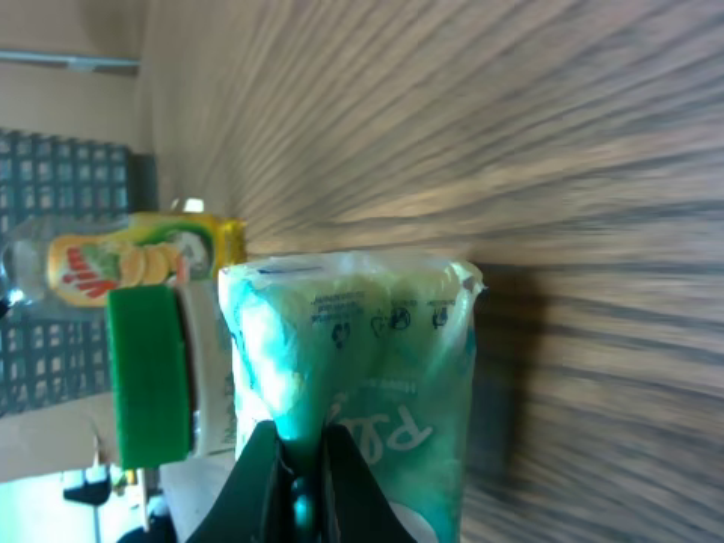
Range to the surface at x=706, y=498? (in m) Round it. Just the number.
0.08

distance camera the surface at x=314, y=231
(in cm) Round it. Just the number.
21

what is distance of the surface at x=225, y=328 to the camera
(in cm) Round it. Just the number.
16

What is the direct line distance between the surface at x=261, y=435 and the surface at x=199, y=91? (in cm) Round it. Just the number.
39

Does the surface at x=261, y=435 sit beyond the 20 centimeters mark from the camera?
Nope.

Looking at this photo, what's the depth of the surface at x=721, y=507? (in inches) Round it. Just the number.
3

